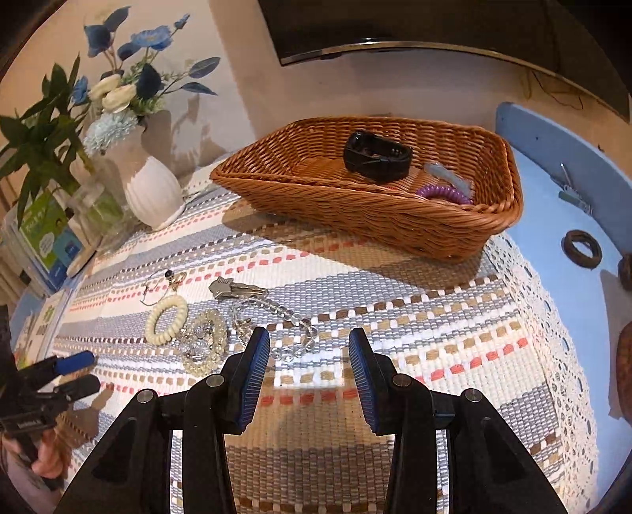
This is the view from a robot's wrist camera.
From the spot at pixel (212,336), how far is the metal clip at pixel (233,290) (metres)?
around 0.044 metres
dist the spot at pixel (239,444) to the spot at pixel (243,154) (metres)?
around 0.286 metres
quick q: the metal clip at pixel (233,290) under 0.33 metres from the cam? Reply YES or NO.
YES
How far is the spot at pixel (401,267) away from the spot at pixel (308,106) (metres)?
around 0.330 metres
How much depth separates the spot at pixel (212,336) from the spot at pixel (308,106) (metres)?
around 0.171 metres
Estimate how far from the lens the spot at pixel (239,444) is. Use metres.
around 0.116 metres
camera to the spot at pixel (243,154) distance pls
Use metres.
around 0.260 metres
